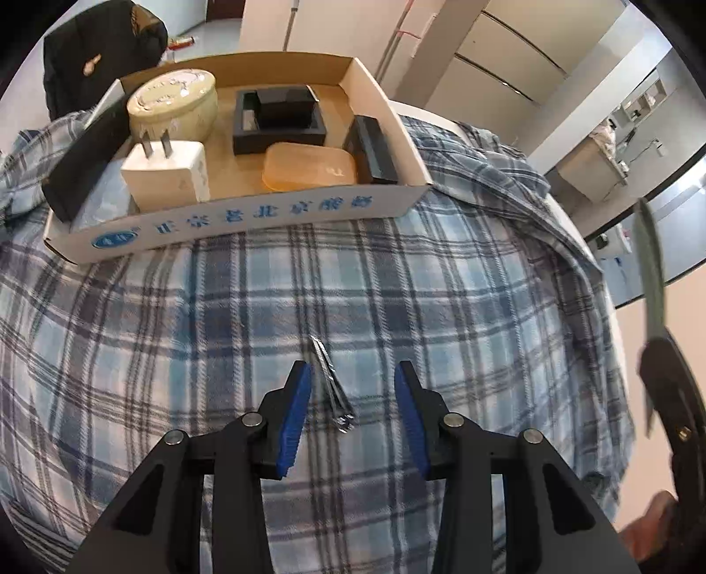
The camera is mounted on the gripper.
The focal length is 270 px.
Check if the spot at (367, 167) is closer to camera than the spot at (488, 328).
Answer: Yes
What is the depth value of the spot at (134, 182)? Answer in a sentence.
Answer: The camera's distance to the spot at (134, 182) comes out to 10.0 cm.
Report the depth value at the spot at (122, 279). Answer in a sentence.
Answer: Looking through the camera, the spot at (122, 279) is about 11.6 cm away.
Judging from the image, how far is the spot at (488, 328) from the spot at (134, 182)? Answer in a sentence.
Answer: The actual distance between the spot at (488, 328) and the spot at (134, 182) is close to 24.7 cm.
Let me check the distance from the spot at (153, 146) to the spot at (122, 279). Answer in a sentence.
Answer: The straight-line distance between the spot at (153, 146) and the spot at (122, 279) is 7.8 cm.
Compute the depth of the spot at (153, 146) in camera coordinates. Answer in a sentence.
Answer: From the lens, the spot at (153, 146) is about 9.7 cm away.
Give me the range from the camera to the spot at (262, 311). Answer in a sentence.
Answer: The picture puts the spot at (262, 311) at a depth of 14.0 cm.
